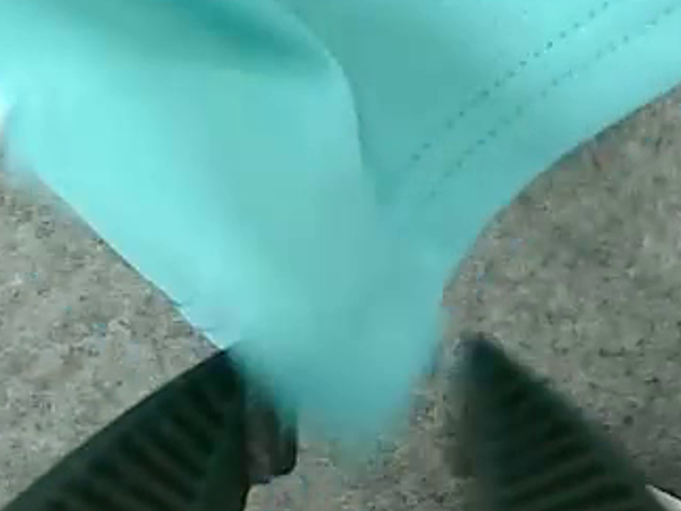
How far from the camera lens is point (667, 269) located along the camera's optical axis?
185 mm

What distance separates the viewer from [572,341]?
193 millimetres

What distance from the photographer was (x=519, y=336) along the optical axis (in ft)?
0.633

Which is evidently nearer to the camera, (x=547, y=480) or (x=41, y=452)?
(x=547, y=480)

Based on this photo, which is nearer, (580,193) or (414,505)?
(580,193)

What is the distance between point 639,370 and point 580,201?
0.041 meters

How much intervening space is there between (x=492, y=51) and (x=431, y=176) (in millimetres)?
23

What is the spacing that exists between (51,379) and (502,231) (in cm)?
9.5

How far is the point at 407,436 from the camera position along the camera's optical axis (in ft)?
0.672

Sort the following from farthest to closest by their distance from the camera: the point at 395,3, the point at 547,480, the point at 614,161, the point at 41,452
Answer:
1. the point at 41,452
2. the point at 614,161
3. the point at 395,3
4. the point at 547,480

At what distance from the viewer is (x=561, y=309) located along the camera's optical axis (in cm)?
19.0

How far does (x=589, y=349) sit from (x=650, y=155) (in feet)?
0.140

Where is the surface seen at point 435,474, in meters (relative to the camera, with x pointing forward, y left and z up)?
(0.210, -0.021, -0.048)

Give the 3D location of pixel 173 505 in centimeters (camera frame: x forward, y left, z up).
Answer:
(9.8, 1.7, -2.5)

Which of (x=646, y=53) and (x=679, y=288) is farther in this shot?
(x=679, y=288)

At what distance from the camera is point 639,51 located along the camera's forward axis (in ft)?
0.506

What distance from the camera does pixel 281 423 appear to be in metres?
0.124

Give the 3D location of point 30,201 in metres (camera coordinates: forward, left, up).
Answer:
(0.178, 0.058, 0.010)

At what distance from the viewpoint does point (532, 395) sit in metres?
0.118

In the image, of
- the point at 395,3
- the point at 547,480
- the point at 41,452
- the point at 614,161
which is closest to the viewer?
the point at 547,480

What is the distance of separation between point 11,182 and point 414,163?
0.247 feet

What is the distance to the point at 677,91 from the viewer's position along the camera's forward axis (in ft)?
0.558
